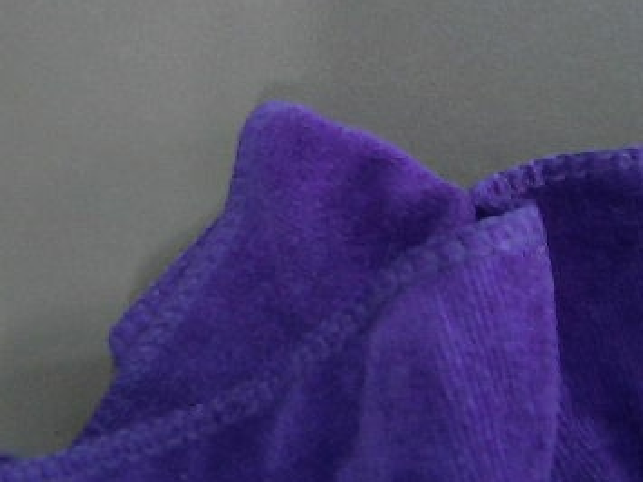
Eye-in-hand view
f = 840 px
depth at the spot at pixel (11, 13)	0.190 meters
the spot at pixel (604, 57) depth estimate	0.174 meters
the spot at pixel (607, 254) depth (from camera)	0.171 meters
